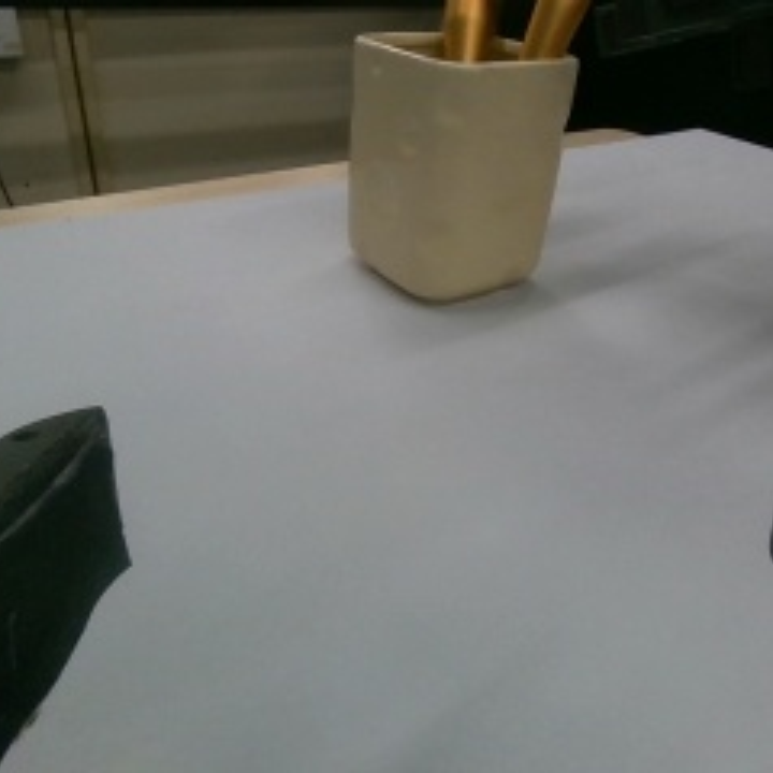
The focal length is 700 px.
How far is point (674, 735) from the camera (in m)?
0.160
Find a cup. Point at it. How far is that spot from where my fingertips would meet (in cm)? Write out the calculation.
Where the fingertips would meet: at (441, 427), depth: about 11.2 cm
Cup: at (455, 130), depth: about 28.3 cm
Forward = object depth - fingertip depth = 28.3 - 11.2 = 17.1 cm
Right of the fingertips: about 2.2 cm
Down from the fingertips: about -11.0 cm
Total distance = sqrt(forward^2 + right^2 + down^2) = sqrt(17.1^2 + 2.2^2 + (-11.0)^2) = 20.5 cm
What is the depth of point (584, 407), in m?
0.272
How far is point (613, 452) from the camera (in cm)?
24.8
